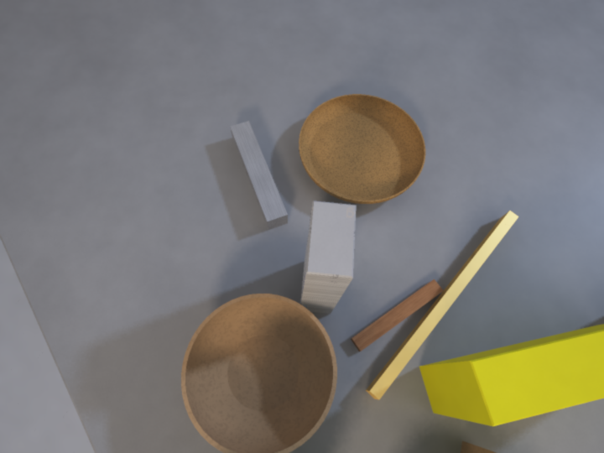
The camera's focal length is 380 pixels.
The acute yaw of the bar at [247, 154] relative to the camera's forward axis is 26°.
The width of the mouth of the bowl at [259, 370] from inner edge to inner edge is 3.7 inches.
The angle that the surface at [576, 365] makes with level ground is 0°.
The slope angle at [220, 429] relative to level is 63°.
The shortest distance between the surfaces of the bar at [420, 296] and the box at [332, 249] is 0.9 inches.
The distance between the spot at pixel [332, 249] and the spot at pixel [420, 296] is 5.3 inches.
